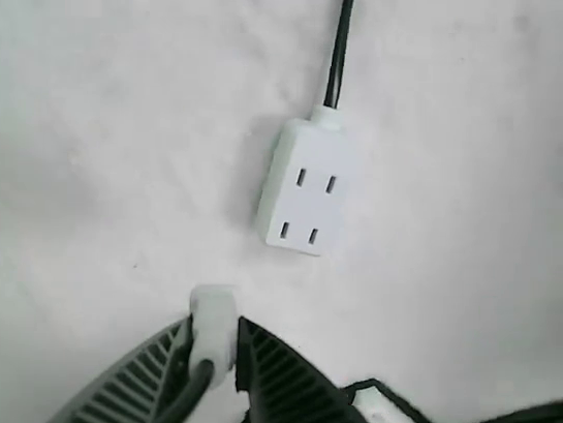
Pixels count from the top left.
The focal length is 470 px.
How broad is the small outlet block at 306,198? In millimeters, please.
32 mm

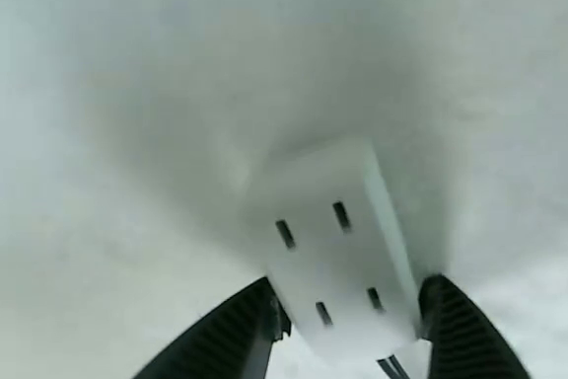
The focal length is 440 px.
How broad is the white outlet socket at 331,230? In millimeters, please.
34 mm

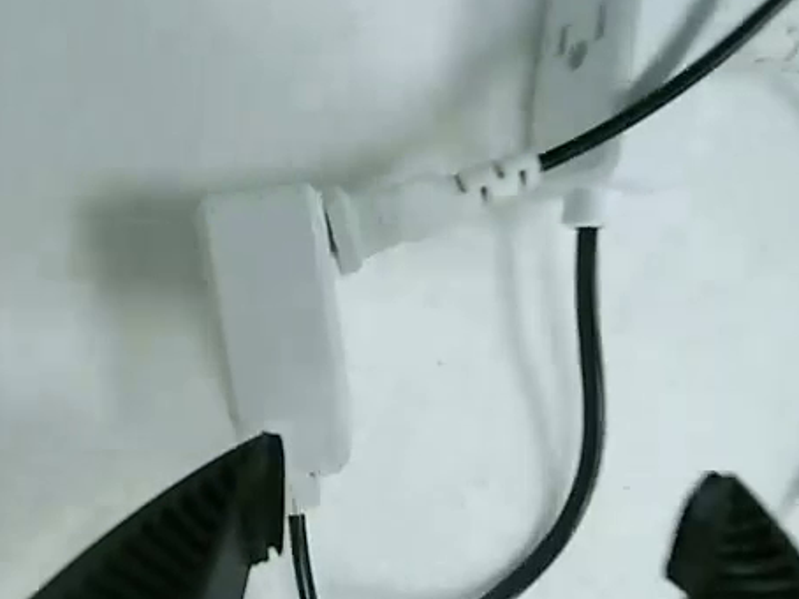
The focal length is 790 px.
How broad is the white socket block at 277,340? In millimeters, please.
25 mm

